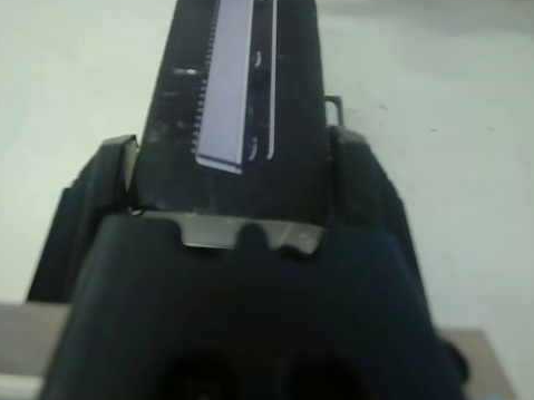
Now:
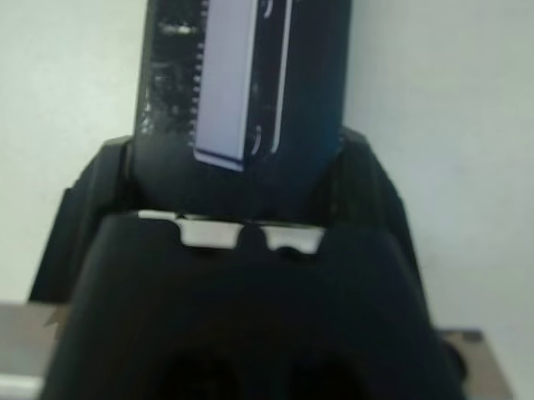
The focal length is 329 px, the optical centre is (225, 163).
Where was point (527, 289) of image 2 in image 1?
[502, 343]
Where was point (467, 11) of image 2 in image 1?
[423, 149]
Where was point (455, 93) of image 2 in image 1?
[425, 201]
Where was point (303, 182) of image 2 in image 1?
moved
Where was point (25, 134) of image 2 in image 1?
hidden
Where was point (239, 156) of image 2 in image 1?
moved
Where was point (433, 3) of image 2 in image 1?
[401, 144]
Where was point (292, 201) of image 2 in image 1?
moved
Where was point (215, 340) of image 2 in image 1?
on the gripper
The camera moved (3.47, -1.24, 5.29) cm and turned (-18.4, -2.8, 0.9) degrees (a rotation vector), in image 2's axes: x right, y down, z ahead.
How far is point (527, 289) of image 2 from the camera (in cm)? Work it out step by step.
Match in image 1: (502, 343)
Lens distortion: too large to triangulate
Depth by eye ≈ 11.6 cm
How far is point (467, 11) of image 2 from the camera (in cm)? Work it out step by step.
Match in image 1: (423, 149)
Lens distortion: small
With the camera's turn undone = (423, 149) rotated by (18.4, 2.8, -0.9) degrees = (460, 32)
Disparity in y = 32 − 11 = 21 px
Pixels from centre = 32 − 163 = -131 px
Depth = (focal length × move down − pixels from centre × move ahead) / disparity = (329 × (-1.24) − (-131) × 5.29) / 21 = (-407.96 − (-692.99)) / 21 = 285.03 / 21 = 13.6 cm
